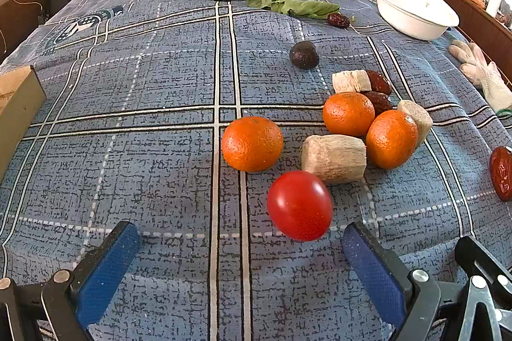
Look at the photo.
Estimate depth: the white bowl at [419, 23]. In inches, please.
From where the picture was taken, the white bowl at [419, 23] is about 8.8 in away.

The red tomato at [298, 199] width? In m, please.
The physical width of the red tomato at [298, 199] comes out to 0.028 m.

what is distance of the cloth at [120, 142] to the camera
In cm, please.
The cloth at [120, 142] sits 14.6 cm from the camera.

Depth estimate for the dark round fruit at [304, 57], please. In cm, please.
The depth of the dark round fruit at [304, 57] is 18.1 cm.

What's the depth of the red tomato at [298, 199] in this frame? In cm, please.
The distance from the camera to the red tomato at [298, 199] is 9.4 cm.

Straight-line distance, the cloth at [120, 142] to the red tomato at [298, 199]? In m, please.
The actual distance between the cloth at [120, 142] and the red tomato at [298, 199] is close to 0.118 m.

